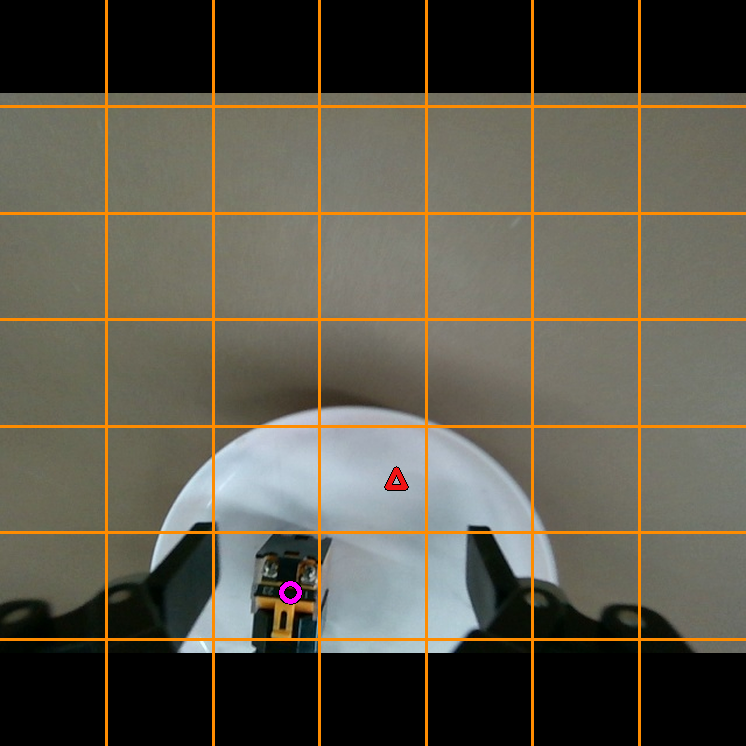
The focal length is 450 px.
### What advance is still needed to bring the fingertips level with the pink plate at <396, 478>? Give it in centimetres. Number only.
4.5

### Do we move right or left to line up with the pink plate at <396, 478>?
right

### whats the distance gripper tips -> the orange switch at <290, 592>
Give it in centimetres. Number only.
3.9

